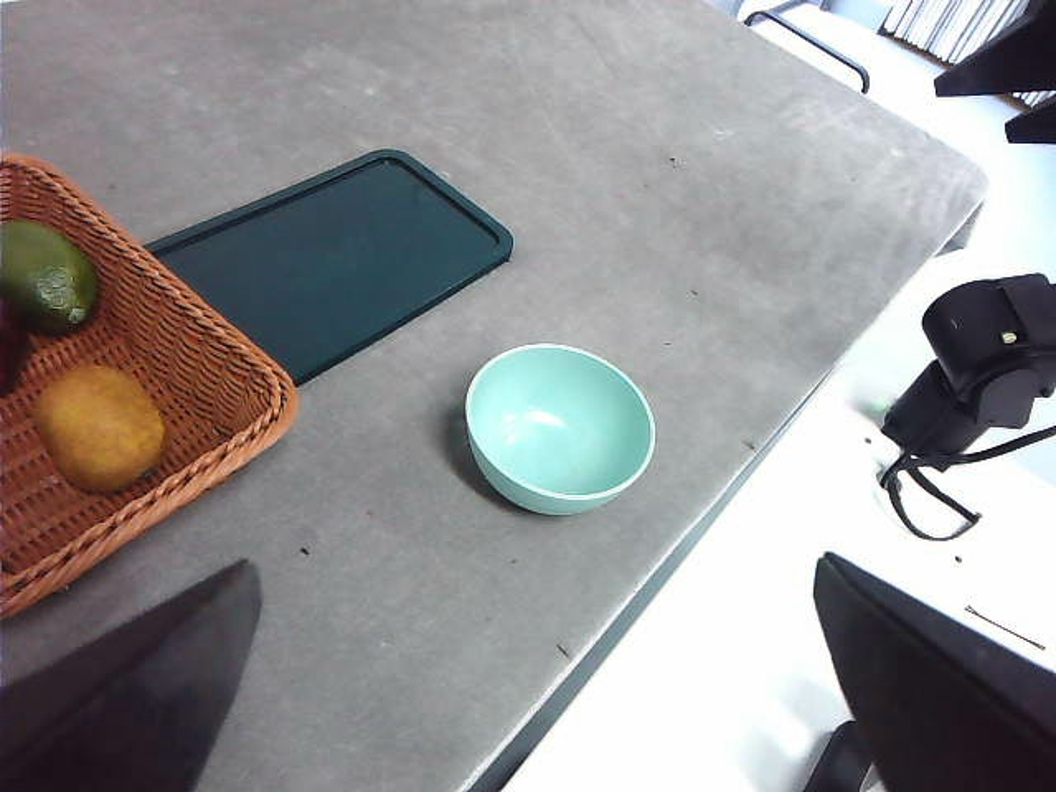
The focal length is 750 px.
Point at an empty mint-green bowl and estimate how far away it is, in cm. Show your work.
Pixel: (560, 426)
Edges: (477, 466), (636, 386)
Span in pixels = √((636 - 477)² + (466 - 386)²) = 178 px
True span ≈ 11.8 cm
Depth = focal length × true span / span in pixels = 750 × 11.8 / 178 = 49.7 cm
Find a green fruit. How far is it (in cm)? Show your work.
Pixel: (45, 274)
Edges: (49, 226), (49, 332)
Span in pixels = 332 - 226 = 106 px
True span ≈ 6.5 cm
Depth = focal length × true span / span in pixels = 750 × 6.5 / 106 = 46.0 cm
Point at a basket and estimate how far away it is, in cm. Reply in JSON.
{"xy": [249, 414], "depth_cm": 43.2}
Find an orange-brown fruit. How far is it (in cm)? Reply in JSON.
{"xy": [99, 426], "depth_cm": 39.3}
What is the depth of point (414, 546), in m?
0.447
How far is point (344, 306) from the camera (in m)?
0.550
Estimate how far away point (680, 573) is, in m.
0.476
